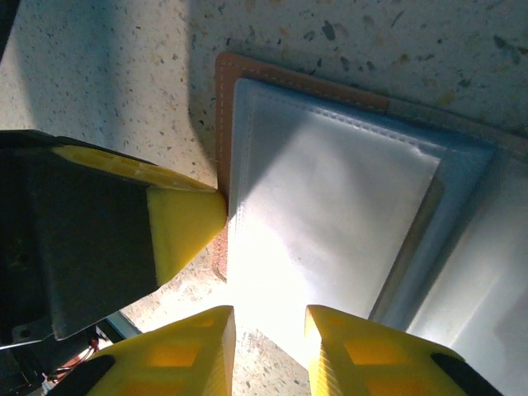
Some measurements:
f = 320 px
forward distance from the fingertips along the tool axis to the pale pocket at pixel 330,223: 0.6in
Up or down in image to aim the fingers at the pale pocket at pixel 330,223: up
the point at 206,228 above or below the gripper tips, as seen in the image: above
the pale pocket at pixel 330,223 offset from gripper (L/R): 0.7in to the right
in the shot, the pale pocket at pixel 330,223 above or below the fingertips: above
